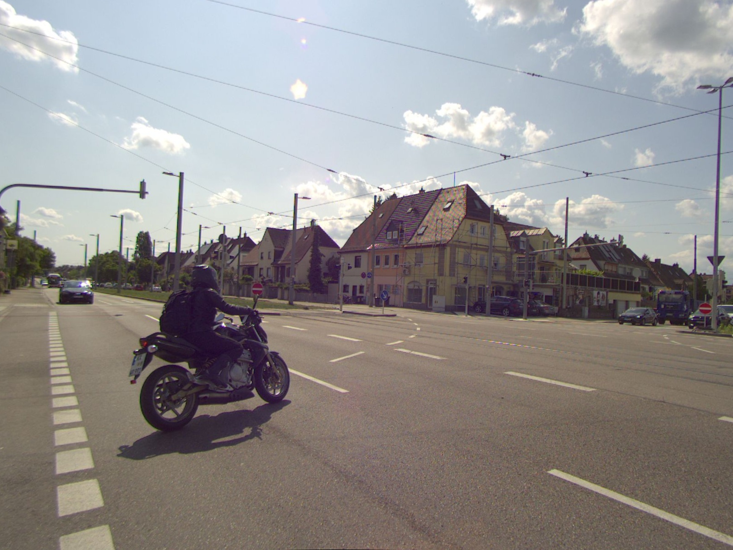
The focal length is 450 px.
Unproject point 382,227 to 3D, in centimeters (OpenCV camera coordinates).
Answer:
(188, -546, 5351)

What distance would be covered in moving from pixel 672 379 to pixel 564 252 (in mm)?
51100

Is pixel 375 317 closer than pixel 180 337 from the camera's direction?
No

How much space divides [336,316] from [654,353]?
1163 cm

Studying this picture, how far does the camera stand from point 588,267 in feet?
200

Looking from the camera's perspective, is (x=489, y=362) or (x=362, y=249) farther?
(x=362, y=249)

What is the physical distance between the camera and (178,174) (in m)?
30.6

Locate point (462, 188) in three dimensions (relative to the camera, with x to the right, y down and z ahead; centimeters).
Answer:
(990, -870, 4775)

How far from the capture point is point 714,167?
28.0 m

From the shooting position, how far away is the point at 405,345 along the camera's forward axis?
10230mm

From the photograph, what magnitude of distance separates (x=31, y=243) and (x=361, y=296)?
45660mm

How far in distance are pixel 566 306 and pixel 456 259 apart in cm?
1183

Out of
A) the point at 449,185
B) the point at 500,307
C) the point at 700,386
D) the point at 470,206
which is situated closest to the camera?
the point at 700,386

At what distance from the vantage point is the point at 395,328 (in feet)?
51.7

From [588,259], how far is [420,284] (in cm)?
3326

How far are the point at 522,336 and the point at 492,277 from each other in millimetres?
33548

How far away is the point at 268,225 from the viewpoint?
75519 millimetres

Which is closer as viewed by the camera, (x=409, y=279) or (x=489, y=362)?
(x=489, y=362)

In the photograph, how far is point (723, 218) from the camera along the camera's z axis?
24.0m

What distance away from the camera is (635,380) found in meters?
7.80

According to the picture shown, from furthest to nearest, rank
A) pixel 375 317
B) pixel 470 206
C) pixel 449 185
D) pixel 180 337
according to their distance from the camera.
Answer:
pixel 449 185, pixel 470 206, pixel 375 317, pixel 180 337

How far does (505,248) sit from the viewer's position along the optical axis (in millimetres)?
49012

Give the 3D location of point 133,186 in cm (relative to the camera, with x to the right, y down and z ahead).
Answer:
(-1145, -417, 2163)
